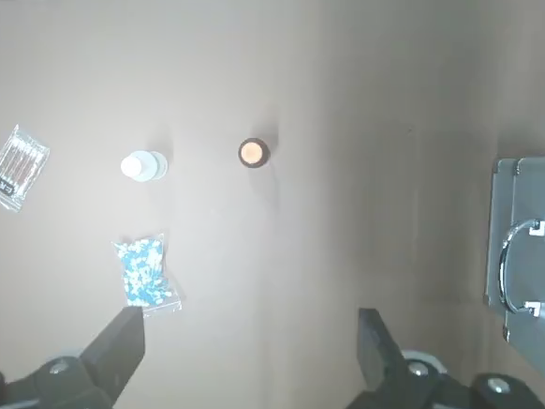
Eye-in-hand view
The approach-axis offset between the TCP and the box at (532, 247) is 279 millimeters.
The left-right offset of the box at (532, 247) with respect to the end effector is 317 millimeters right.
